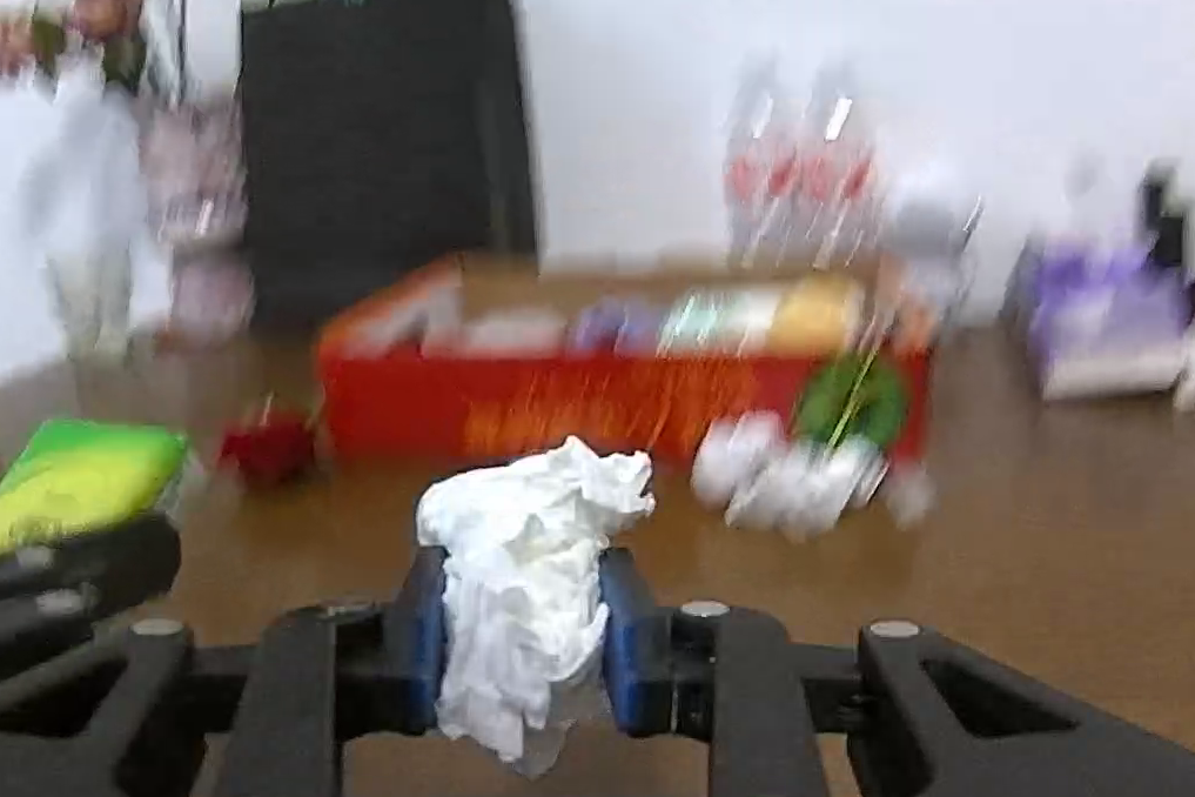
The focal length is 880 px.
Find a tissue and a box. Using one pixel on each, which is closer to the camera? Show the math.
Tissue: at (525, 531), depth ≈ 12.3 cm
Box: at (395, 399), depth ≈ 47.3 cm
Compare the depths: 12.3 < 47.3
Closer to the camera: tissue
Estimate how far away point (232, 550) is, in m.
0.391
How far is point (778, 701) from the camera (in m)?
0.076
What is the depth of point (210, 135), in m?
0.786
